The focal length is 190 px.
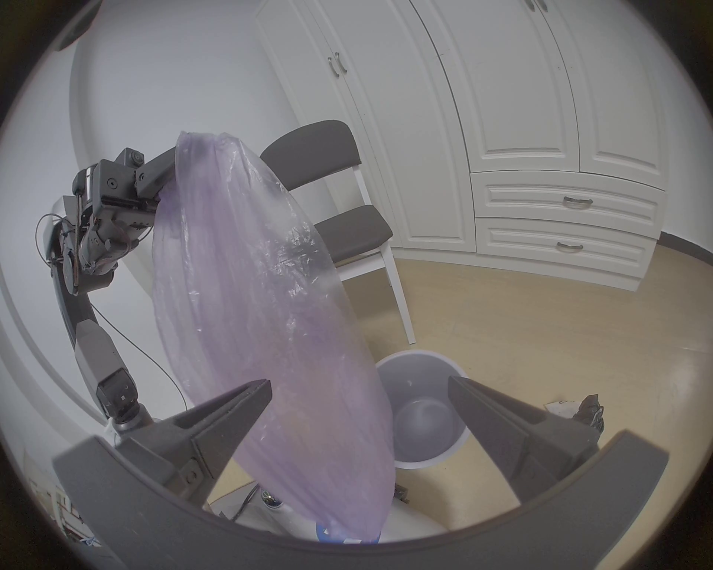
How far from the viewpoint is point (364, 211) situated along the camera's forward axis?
2.051 ft

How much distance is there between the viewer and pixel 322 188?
1282 mm

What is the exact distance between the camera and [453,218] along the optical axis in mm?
765

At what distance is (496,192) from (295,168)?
29.72 inches

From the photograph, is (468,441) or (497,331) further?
(497,331)

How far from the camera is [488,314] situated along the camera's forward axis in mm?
633

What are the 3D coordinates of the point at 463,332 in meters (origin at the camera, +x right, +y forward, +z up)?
(0.384, 0.627, -0.168)

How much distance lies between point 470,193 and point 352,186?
607mm

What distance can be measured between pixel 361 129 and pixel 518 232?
801 mm

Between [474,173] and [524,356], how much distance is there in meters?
0.655

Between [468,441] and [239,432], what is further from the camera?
[468,441]

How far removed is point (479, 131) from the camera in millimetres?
472

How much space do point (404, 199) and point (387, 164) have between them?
18.4 cm

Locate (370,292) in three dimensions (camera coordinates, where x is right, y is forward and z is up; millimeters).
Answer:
(71, 1005, -38)

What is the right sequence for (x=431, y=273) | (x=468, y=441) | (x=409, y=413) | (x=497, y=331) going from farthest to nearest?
(x=431, y=273) → (x=497, y=331) → (x=409, y=413) → (x=468, y=441)

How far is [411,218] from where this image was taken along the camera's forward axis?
0.905 meters

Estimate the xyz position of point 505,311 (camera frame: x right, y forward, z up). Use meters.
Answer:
(0.560, 0.610, -0.098)

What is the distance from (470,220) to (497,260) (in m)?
0.228

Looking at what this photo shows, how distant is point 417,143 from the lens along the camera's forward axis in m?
0.636

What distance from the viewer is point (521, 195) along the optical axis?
51.6 centimetres

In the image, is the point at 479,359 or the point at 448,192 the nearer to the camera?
the point at 479,359

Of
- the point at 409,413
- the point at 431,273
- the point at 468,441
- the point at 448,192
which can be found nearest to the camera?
the point at 468,441

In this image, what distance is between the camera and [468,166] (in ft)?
1.908
